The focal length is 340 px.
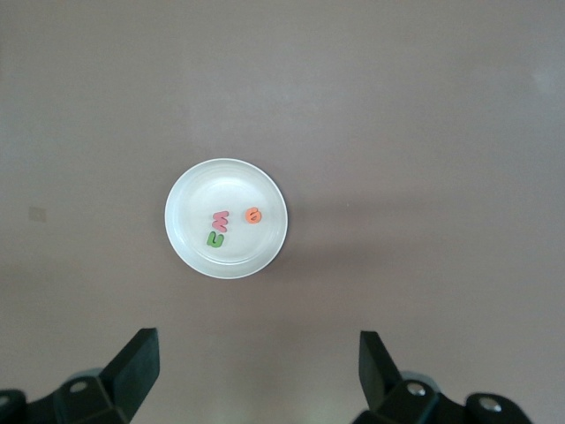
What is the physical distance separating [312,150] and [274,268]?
209 millimetres

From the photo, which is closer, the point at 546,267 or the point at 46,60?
the point at 46,60

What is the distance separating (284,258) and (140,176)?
0.906 ft

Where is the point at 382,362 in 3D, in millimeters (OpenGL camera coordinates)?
(34, -52, -119)

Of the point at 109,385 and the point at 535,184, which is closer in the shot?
the point at 109,385

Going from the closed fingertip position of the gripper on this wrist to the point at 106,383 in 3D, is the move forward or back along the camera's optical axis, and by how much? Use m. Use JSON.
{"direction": "back", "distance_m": 0.051}

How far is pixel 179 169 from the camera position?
561mm

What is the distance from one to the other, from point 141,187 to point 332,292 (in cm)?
36.9

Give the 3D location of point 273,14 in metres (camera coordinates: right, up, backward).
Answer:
(-0.017, 0.302, -0.515)

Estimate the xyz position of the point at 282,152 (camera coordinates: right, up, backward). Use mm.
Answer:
(-4, 98, -552)

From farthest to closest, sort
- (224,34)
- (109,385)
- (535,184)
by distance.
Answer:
1. (535,184)
2. (224,34)
3. (109,385)

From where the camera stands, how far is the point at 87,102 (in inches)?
21.36

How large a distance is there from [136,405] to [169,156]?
1.575 ft

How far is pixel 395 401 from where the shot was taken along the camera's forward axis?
0.099 metres

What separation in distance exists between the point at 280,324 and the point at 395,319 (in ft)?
0.668

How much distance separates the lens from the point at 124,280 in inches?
23.53

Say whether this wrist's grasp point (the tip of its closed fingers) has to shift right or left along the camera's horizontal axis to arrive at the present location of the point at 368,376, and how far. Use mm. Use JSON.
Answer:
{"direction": "right", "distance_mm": 43}

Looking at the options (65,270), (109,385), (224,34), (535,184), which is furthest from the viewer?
(65,270)

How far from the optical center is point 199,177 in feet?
1.813

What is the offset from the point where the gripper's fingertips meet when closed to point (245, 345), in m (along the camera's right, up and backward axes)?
(-0.059, -0.179, -0.450)

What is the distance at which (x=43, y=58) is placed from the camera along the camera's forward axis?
0.532 m

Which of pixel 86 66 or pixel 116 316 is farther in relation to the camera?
pixel 116 316

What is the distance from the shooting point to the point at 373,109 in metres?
0.537

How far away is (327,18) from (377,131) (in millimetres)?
185

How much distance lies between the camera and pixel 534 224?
56.7 cm

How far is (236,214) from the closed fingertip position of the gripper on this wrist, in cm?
41.4

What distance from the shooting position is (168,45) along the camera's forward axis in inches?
20.69
